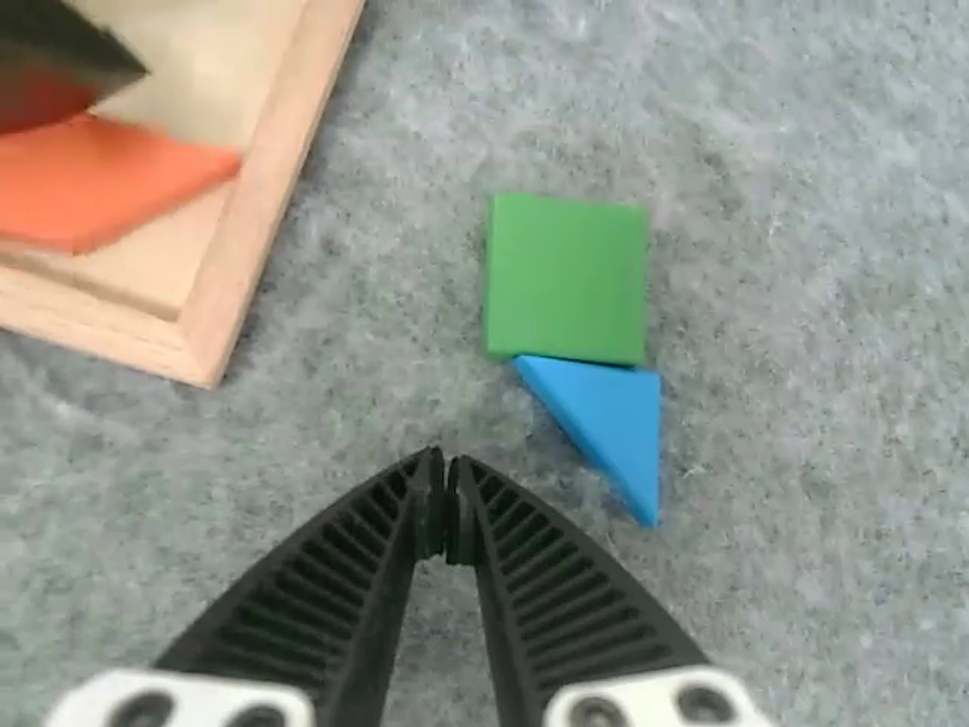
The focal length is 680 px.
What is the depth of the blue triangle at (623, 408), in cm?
15.9
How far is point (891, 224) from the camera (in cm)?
19.5
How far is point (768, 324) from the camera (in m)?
0.178
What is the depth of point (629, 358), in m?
0.151
